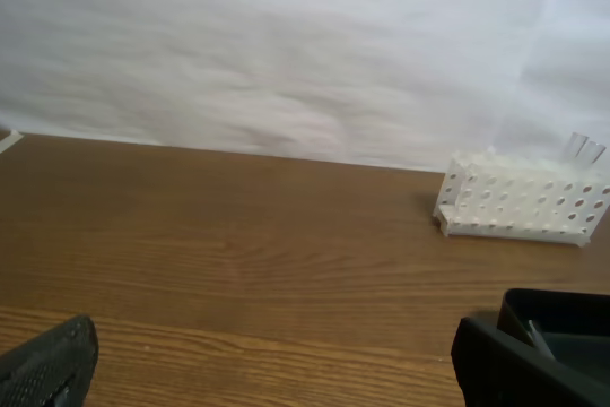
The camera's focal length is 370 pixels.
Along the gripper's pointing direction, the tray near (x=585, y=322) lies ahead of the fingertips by 189 millimeters.
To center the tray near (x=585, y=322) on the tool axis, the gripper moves 267 millimeters right and 164 millimeters down.
